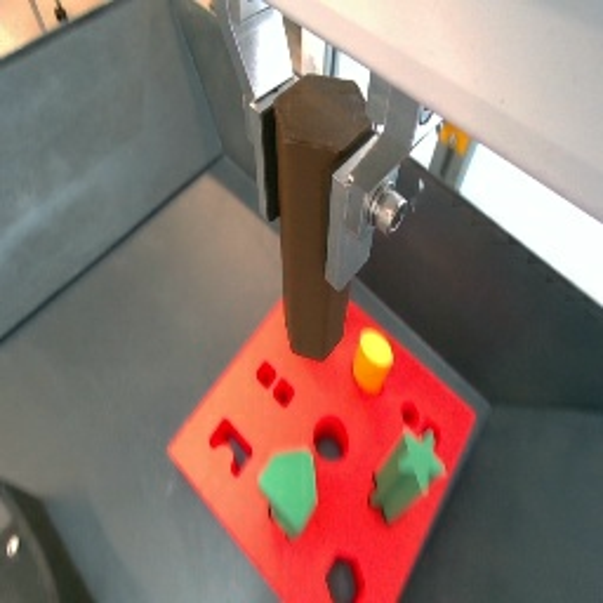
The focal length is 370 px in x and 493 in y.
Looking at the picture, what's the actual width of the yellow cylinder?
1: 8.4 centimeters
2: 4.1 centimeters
2
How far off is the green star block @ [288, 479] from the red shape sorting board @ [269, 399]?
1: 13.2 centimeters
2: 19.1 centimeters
1
